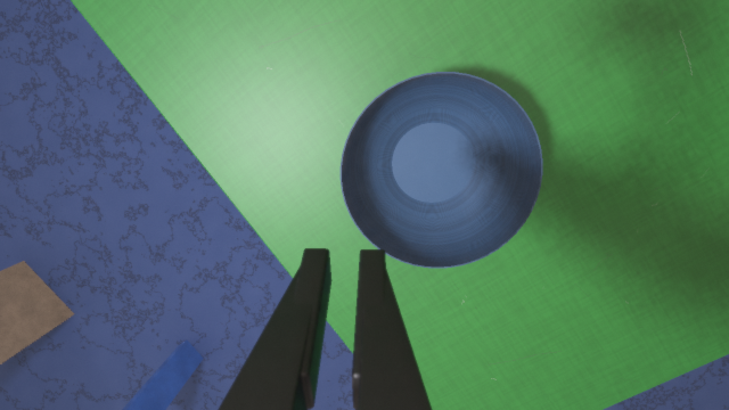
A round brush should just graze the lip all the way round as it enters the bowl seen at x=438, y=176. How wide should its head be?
13.5 cm
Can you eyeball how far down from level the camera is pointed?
73 deg
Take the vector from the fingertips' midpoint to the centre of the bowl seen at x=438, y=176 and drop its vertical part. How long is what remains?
4.6 cm
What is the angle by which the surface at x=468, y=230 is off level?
53 deg
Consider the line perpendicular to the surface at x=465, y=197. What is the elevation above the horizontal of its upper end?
57 deg
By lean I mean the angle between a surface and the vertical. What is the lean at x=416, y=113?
55 deg
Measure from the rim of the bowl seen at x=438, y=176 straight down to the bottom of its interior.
5.3 cm
